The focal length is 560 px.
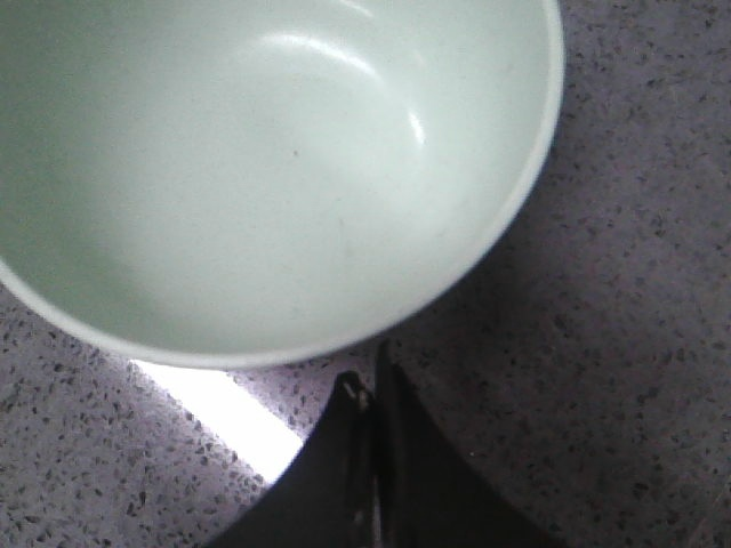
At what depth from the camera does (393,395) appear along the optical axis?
9.9 centimetres

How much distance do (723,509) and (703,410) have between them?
2.5 cm

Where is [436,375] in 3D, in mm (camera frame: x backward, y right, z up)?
(-157, 21, -32)

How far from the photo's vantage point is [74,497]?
0.153 m

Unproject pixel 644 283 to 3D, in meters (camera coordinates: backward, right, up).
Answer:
(-0.160, 0.080, -0.006)

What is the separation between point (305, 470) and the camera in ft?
0.255

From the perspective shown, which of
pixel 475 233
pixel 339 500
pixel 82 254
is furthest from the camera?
pixel 82 254

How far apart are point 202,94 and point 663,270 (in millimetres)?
144

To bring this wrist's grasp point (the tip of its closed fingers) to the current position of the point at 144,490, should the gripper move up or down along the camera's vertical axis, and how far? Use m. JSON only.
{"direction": "down", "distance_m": 0.030}

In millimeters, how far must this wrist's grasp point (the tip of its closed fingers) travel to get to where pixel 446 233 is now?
49

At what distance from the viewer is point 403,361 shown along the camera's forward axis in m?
0.158

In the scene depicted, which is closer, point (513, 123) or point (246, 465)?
point (513, 123)

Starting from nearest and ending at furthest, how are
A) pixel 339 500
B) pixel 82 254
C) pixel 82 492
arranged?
pixel 339 500
pixel 82 254
pixel 82 492

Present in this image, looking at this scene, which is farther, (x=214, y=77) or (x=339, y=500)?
(x=214, y=77)

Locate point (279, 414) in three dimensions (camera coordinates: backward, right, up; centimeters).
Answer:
(-15.5, -2.3, -4.3)

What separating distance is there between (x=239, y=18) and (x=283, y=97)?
27mm

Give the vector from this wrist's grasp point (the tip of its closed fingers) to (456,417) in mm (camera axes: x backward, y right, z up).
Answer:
(-37, 23, -11)

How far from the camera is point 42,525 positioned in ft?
0.499

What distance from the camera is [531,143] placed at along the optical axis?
0.106 m

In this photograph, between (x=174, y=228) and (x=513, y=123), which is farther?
(x=174, y=228)

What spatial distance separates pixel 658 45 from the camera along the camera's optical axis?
179 mm

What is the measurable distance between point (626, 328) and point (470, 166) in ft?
0.211

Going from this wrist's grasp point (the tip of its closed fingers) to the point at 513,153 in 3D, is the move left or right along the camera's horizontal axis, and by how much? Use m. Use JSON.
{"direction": "right", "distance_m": 0.028}

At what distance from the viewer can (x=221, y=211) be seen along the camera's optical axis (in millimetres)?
163

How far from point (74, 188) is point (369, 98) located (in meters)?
0.085

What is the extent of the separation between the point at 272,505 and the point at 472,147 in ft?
0.335

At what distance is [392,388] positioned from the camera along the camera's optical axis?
4.01 inches
